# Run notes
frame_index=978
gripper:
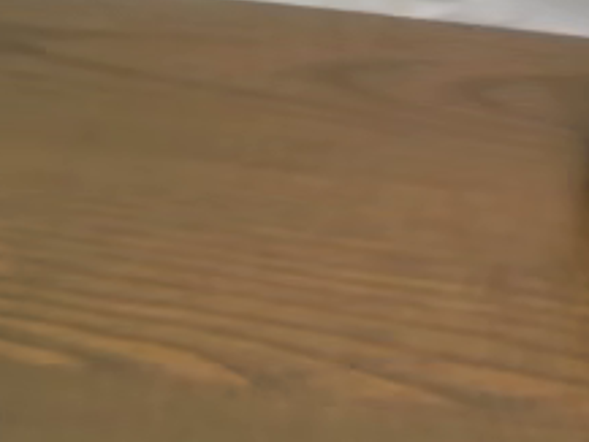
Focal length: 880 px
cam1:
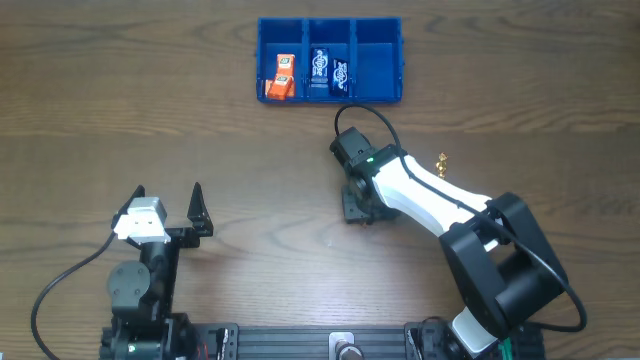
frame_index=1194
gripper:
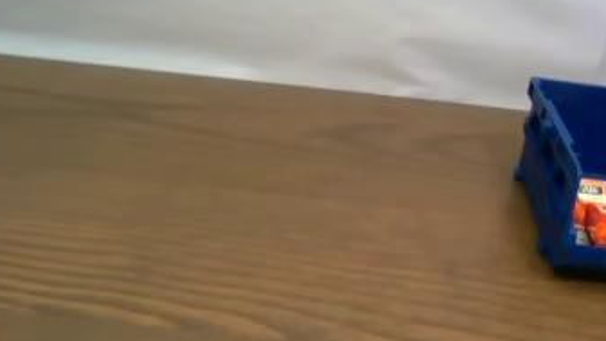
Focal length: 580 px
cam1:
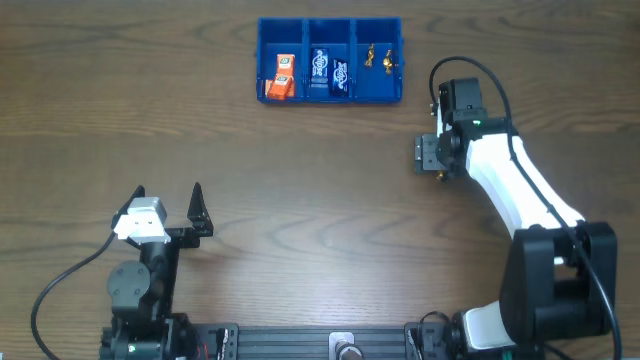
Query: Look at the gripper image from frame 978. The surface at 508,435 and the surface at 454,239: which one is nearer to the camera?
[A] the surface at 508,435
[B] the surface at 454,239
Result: [A] the surface at 508,435
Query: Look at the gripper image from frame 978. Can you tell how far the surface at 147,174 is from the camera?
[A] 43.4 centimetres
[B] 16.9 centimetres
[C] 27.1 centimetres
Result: [A] 43.4 centimetres
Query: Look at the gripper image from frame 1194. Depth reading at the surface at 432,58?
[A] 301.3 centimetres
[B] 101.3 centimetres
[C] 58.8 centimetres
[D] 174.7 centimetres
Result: [C] 58.8 centimetres
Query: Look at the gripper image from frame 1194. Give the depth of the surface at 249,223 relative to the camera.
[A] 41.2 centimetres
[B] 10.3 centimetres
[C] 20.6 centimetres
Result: [A] 41.2 centimetres
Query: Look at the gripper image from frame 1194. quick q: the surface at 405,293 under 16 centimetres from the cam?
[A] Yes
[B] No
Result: [B] No
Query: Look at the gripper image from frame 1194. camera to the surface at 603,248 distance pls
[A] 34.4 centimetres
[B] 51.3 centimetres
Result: [A] 34.4 centimetres
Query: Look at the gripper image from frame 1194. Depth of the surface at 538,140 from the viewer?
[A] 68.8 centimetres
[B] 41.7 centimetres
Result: [B] 41.7 centimetres
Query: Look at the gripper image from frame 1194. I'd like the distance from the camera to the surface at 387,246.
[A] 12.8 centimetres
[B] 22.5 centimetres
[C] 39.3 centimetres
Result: [C] 39.3 centimetres
